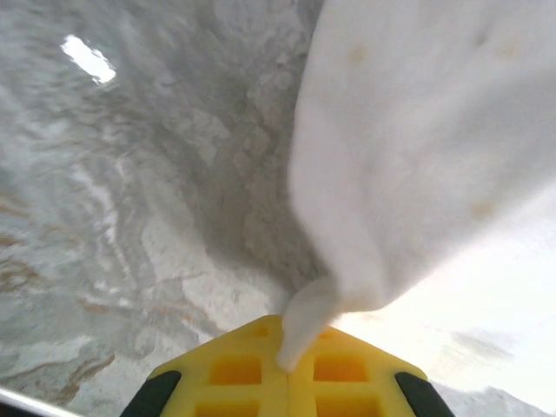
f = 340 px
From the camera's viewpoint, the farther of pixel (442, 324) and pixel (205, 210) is pixel (442, 324).
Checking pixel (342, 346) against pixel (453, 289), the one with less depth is pixel (342, 346).
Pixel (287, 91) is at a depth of 0.07 meters.
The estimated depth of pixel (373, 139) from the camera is 0.08 meters.
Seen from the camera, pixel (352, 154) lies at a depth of 0.08 meters.
